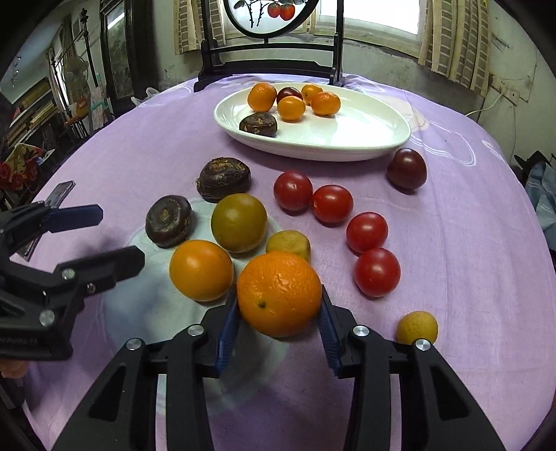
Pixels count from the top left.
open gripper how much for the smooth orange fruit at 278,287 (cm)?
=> 4.2 centimeters
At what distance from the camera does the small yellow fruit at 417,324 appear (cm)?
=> 9.3 centimeters from the camera.
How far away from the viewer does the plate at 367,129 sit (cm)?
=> I'd say 24.6 centimeters.
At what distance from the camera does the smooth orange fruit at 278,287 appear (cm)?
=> Somewhere near 9.5 centimeters.
